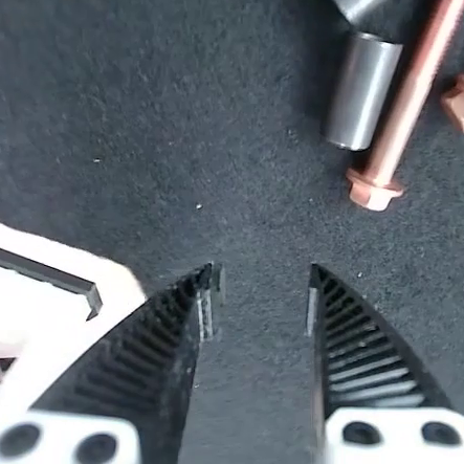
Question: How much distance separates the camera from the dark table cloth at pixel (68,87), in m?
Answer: Around 0.180 m.

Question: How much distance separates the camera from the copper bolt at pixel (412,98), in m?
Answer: Around 0.173 m.

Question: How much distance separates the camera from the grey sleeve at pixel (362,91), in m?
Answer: Around 0.167 m.

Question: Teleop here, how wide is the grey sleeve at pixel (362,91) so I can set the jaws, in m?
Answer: Looks like 0.018 m.

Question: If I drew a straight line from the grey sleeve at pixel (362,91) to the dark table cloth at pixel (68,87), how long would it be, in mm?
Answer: I get 109 mm.

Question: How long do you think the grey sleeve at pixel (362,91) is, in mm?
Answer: Around 40 mm, longest side.

